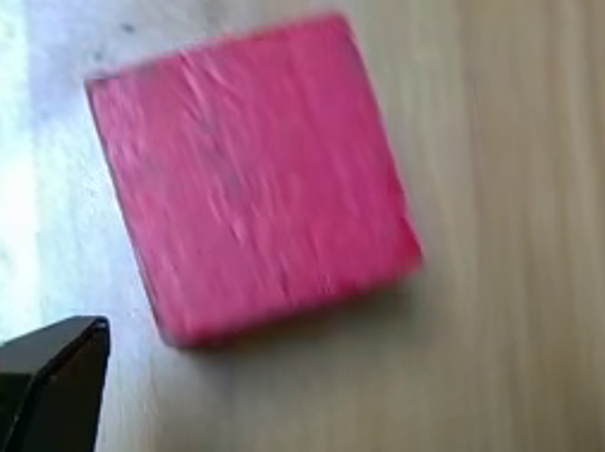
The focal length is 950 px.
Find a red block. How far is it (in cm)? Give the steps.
Location: (245, 142)
Edge pixels: (216, 45), (296, 313)
Apparent size = √((296 − 216)² + (313 − 45)²) = 280 px
True size ≈ 4.1 cm
Depth = focal length × true size ÷ apparent size = 950 × 4.1 ÷ 280 = 13.9 cm
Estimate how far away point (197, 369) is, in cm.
16.9
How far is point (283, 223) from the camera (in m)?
0.14
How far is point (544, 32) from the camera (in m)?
0.18
